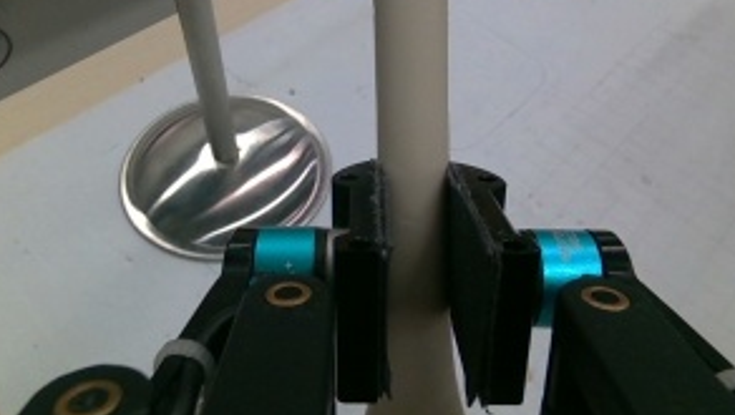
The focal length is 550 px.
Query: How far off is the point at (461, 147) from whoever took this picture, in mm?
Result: 421 millimeters
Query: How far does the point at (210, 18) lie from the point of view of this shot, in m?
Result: 0.28 meters
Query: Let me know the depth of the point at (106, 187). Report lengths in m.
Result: 0.38 meters
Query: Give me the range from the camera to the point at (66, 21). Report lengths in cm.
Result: 142 centimeters
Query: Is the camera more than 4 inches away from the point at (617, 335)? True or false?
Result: False
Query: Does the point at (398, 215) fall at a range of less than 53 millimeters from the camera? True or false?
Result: False
